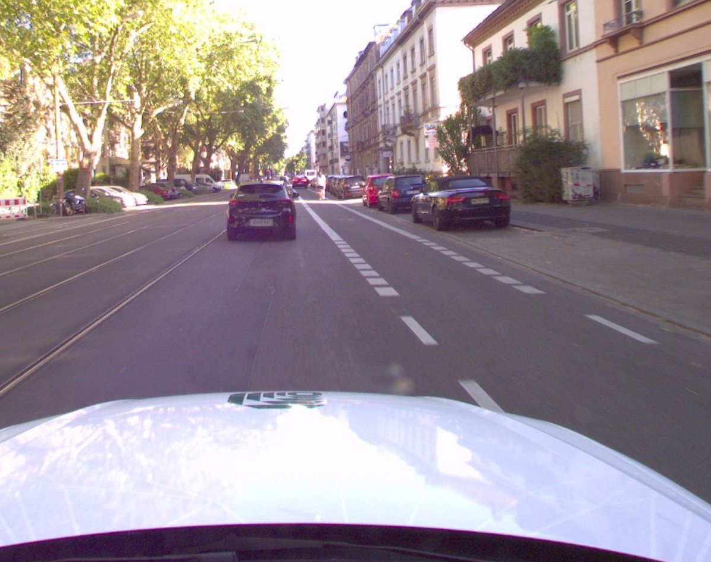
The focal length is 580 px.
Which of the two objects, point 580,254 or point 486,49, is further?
point 486,49

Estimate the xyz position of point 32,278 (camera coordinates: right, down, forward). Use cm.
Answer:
(-524, 0, 881)

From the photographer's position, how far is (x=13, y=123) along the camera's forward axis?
35.0m

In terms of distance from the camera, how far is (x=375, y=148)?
204 feet

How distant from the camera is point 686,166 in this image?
16431 millimetres

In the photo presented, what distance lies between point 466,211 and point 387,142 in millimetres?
43424

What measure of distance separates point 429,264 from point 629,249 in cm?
335

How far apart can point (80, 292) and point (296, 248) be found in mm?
5499

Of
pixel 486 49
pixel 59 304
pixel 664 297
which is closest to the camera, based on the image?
pixel 59 304

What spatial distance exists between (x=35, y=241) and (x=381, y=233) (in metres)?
9.84

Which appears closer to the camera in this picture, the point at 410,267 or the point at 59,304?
the point at 59,304

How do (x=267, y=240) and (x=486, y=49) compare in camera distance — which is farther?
(x=486, y=49)

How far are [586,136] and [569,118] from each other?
1.48 meters

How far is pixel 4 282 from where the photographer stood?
8.57 m

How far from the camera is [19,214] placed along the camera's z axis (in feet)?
82.8

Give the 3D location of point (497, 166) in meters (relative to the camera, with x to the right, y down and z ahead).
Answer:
(5.66, -4.73, 24.43)

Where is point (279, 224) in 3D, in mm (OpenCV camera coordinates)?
(-1800, -1296, 13177)

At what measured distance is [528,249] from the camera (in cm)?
1140

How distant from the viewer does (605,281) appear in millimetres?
8429

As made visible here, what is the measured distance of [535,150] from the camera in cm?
2073

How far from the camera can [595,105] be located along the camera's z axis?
19492mm

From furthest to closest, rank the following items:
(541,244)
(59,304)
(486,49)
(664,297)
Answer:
(486,49) → (541,244) → (664,297) → (59,304)

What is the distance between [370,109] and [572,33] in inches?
1754
